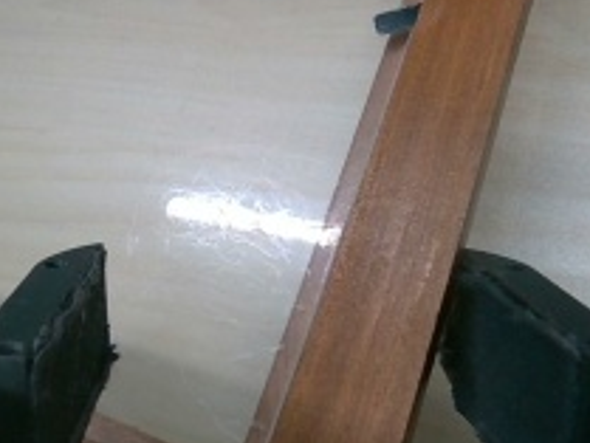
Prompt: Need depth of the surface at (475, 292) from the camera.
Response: about 8.4 cm

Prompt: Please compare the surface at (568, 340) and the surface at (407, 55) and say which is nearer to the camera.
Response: the surface at (568, 340)

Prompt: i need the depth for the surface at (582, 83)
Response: about 15.7 cm

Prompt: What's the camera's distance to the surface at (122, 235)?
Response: about 17.5 cm

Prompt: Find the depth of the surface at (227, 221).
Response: about 16.7 cm

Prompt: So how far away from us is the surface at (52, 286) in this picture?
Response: about 7.9 cm

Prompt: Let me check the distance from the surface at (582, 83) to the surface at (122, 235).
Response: about 12.5 cm

